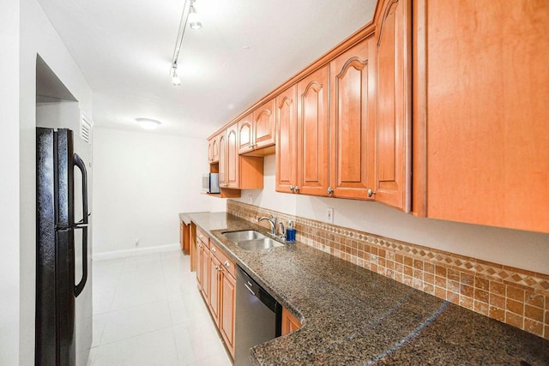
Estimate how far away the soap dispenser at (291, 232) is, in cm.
205.1
